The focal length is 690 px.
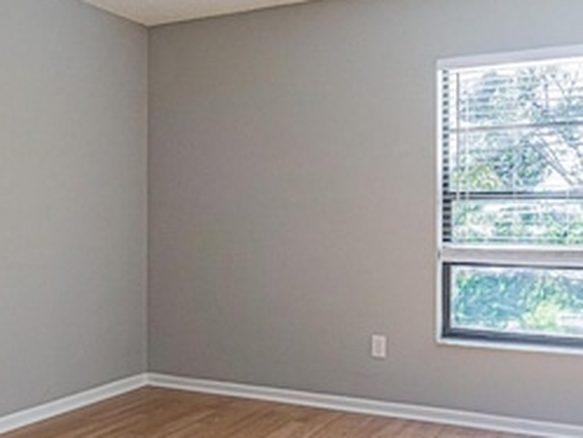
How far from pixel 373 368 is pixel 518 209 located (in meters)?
1.27

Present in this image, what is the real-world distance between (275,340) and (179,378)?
83 centimetres

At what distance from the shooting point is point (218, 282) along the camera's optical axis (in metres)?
4.68

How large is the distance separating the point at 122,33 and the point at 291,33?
3.85ft

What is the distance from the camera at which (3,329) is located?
384cm

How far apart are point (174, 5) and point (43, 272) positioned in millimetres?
1870

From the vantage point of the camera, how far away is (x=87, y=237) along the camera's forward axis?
14.7 ft

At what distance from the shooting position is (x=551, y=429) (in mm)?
3609

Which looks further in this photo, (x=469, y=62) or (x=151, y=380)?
(x=151, y=380)

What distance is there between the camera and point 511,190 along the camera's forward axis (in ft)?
12.6

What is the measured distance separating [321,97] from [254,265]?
1.16 m

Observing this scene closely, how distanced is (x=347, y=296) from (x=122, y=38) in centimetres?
230

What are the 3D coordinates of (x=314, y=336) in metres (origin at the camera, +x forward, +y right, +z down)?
(4.33, 0.15, 0.75)

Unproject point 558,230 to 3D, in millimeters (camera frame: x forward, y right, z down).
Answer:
(3694, 1438, 73)

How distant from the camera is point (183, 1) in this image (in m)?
4.46

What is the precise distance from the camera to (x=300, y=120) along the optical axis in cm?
444

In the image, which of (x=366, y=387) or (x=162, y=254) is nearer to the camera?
(x=366, y=387)

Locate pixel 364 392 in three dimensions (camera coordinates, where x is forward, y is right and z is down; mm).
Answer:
(4147, 447, 1070)

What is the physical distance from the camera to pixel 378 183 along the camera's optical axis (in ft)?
13.7

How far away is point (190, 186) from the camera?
4829 millimetres
